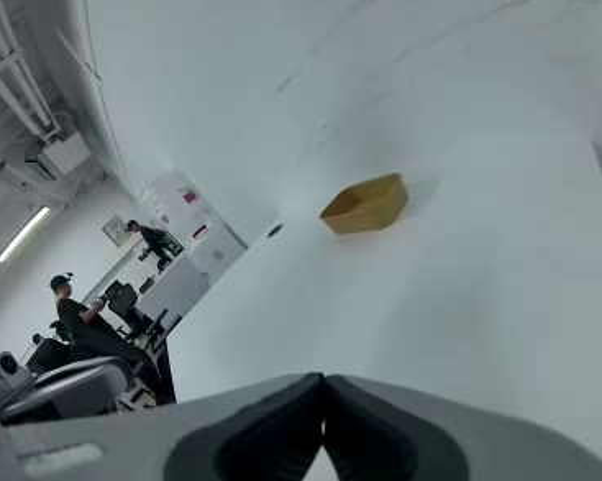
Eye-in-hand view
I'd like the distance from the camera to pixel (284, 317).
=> Approximately 41.1 centimetres
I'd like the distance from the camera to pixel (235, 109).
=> Approximately 70.4 centimetres
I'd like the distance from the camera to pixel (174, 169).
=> Approximately 148.0 centimetres
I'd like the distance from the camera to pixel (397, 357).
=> Approximately 22.0 centimetres
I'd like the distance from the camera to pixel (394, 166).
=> Approximately 49.3 centimetres
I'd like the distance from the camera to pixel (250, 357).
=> Approximately 39.0 centimetres
